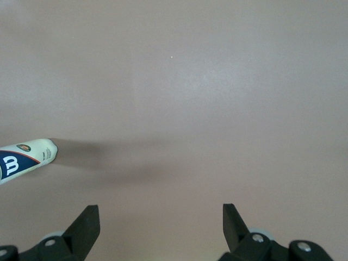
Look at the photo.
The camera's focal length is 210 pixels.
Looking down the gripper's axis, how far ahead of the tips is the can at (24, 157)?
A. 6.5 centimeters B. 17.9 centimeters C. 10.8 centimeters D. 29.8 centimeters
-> D
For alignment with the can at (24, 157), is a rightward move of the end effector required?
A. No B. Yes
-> A
